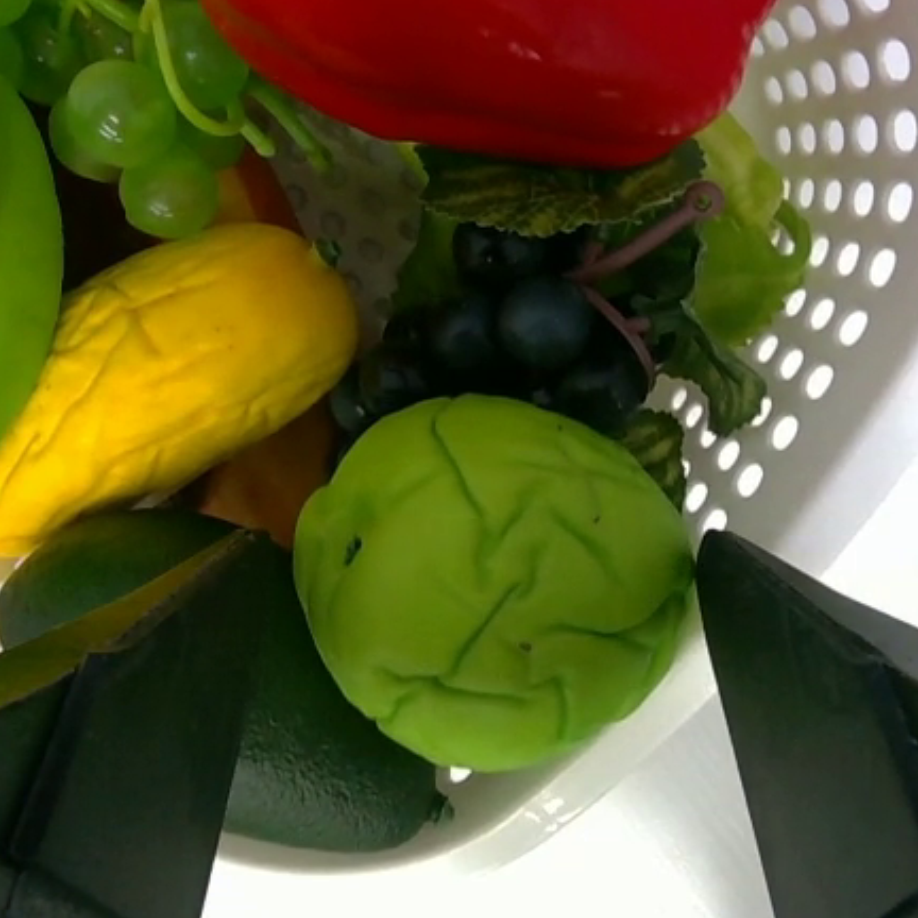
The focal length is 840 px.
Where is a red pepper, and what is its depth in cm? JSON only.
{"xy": [483, 11], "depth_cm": 11.3}
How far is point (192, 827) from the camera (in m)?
0.112
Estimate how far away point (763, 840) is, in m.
0.118
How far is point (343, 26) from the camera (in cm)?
11.6
